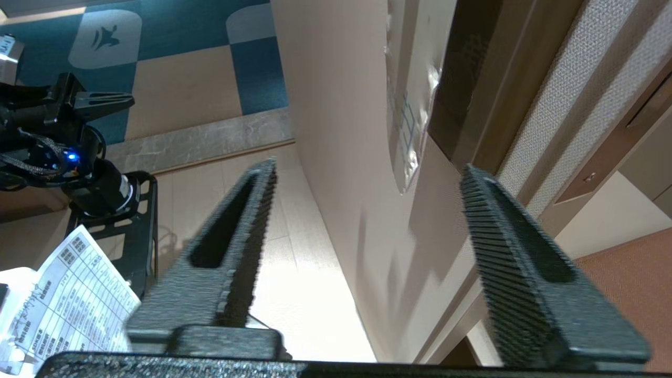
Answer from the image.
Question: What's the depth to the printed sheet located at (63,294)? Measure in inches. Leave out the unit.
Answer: 14.1

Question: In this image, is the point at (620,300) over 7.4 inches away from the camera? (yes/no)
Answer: yes

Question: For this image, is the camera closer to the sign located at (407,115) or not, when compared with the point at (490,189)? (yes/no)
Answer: no

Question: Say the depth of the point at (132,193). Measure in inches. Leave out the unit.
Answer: 25.1

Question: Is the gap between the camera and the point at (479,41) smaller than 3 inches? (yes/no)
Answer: no

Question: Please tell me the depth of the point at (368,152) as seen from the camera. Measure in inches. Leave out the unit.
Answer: 17.1

